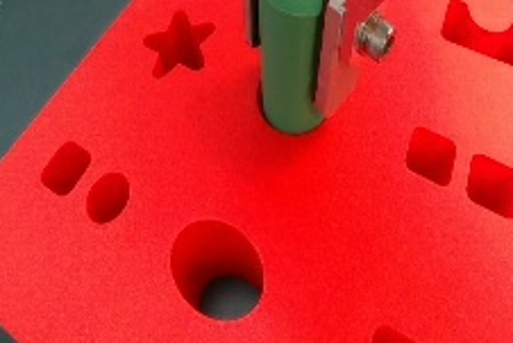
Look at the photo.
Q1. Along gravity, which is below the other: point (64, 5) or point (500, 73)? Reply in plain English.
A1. It's point (64, 5).

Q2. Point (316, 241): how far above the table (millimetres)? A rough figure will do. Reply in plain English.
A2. It's 49 mm up.

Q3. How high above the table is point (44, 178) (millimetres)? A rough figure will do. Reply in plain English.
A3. Its height is 48 mm.

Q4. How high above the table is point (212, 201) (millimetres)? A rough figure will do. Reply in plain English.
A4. It's 49 mm up.

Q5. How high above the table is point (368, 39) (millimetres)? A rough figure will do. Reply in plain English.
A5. Its height is 96 mm.

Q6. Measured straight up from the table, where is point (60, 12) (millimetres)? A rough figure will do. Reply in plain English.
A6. Its height is 0 mm.

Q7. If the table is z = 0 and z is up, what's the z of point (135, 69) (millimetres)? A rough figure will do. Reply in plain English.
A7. It's 50 mm up.

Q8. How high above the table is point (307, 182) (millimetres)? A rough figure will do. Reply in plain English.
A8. It's 49 mm up.

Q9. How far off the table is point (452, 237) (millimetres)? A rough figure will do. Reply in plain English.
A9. Its height is 49 mm.

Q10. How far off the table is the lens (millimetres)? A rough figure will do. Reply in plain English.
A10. The camera is at 177 mm.

